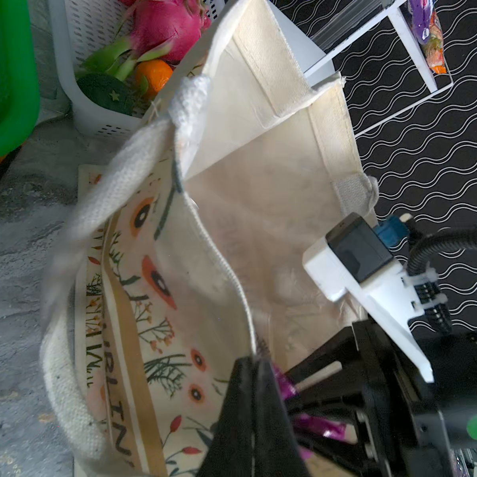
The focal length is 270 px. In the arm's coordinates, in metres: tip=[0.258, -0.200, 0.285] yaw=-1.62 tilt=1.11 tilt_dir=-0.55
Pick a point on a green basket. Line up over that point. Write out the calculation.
Green basket: pixel (1, 37)
Going straight down, the gripper lands at: (181, 373)
Error right in the image: about -0.130 m
Error up in the image: about 0.250 m
Image right, in the arm's axes = (cos(yaw), sin(yaw)) = (cos(-1.62), sin(-1.62)) = (-0.049, -0.999)
Image up, in the arm's axes = (-sin(yaw), cos(yaw)) = (0.999, -0.049)
Move = error right * image right + error up * image up = -0.130 * (-0.049, -0.999) + 0.250 * (0.999, -0.049) = (0.256, 0.118) m
New position = tip + move = (0.258, -0.200) + (0.256, 0.118) = (0.514, -0.082) m
Length of the move = sqrt(0.256^2 + 0.118^2) = 0.282 m
Lined up to begin with (within 0.02 m)? 0.282 >= 0.02, so no
